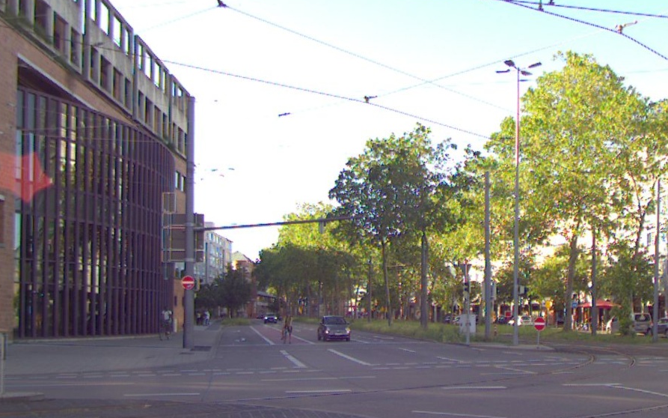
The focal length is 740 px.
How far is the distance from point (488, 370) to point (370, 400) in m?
7.56

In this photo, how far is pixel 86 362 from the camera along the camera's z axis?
23210 mm

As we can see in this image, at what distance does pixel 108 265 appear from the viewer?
40.8 metres

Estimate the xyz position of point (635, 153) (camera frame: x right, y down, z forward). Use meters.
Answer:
(21.43, -3.73, 51.86)

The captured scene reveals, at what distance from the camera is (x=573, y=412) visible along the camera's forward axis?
10.7 meters

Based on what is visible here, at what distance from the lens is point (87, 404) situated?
11419 mm

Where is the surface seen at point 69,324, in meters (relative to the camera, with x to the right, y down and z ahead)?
(-13.41, 5.71, 37.98)

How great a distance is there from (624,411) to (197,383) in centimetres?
872

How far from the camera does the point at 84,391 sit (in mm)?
13140

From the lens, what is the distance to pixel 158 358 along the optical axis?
2519cm

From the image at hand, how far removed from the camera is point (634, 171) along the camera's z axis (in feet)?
163

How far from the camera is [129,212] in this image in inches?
1702

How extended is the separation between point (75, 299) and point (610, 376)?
29.2 meters

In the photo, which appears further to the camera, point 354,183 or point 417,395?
point 354,183

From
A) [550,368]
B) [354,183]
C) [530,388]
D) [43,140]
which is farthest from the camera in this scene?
[354,183]

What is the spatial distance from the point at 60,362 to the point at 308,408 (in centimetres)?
1456

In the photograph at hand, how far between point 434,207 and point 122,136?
18.8 metres

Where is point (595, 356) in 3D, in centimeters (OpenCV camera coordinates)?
(900, 485, 2452)

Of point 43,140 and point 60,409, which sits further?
point 43,140

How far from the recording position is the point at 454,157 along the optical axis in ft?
162

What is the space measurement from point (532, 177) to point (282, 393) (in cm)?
4182

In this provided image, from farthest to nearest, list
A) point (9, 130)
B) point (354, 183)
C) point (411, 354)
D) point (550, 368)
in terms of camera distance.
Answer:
point (354, 183) > point (9, 130) > point (411, 354) > point (550, 368)

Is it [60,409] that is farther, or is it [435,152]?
[435,152]
